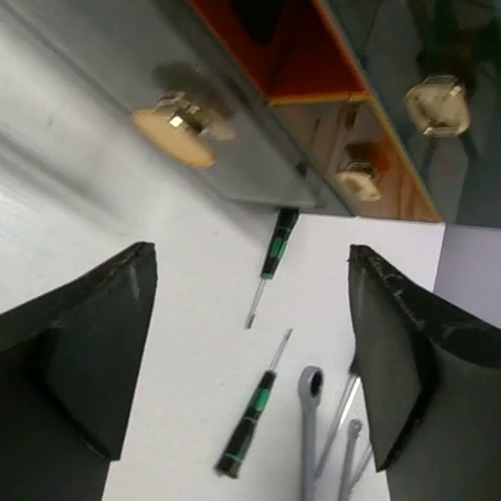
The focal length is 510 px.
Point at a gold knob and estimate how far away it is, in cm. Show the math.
Location: (436, 103)
Opposite edges: (410, 112), (465, 101)
Apparent size = sqrt((465 - 410)^2 + (112 - 101)^2) = 56 px
Physical size ≈ 2.7 cm
Depth = focal length * physical size / apparent size = 510 * 2.7 / 56 = 24.6 cm
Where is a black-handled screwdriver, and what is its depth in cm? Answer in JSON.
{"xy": [233, 455], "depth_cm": 43.2}
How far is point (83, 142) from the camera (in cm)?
30.9
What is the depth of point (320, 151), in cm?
35.0
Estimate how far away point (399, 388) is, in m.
0.090
